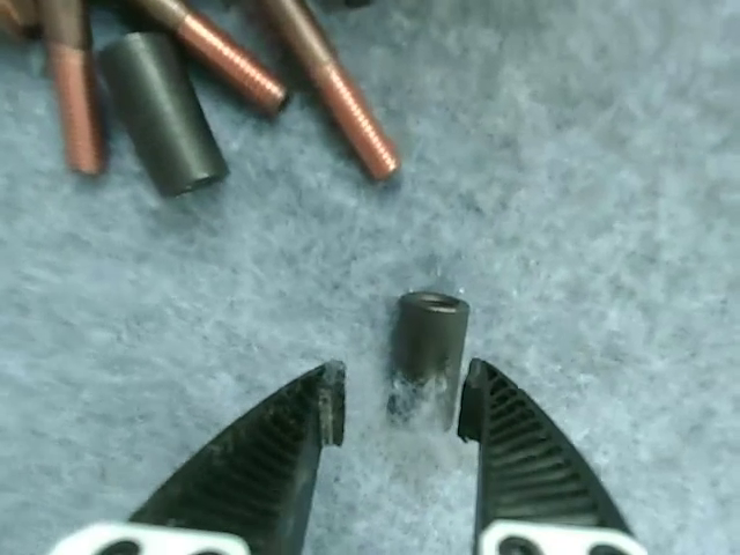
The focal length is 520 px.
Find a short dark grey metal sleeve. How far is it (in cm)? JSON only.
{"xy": [150, 87], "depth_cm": 11.6}
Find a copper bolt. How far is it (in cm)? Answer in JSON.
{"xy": [216, 49], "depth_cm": 12.1}
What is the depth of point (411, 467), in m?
0.150
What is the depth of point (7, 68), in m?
0.129
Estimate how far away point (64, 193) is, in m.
0.135
